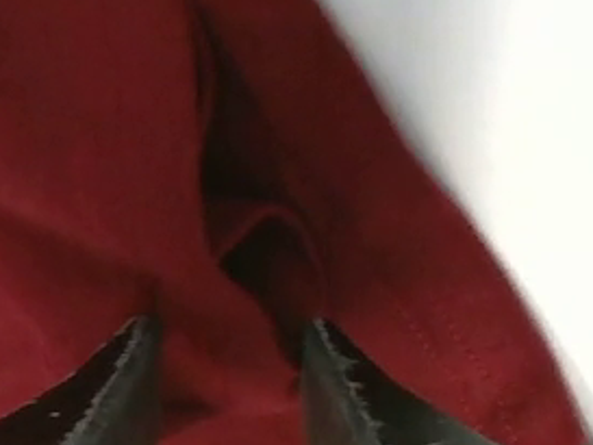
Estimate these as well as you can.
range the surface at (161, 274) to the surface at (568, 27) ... 3.5 inches.
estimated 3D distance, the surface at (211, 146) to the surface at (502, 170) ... 2.3 inches.
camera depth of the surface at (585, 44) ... 6.0 inches.
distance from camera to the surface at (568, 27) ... 5.9 inches.
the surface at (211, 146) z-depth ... 6.6 inches.
